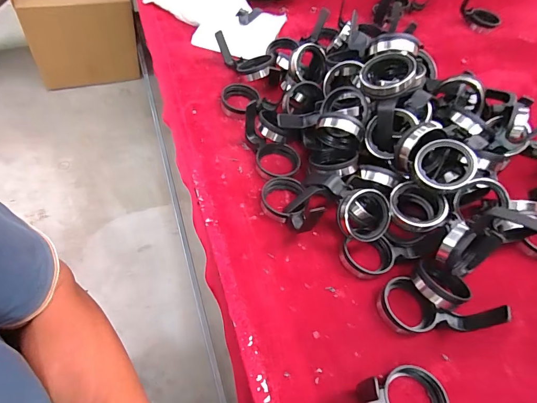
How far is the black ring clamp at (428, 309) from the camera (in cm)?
43.3
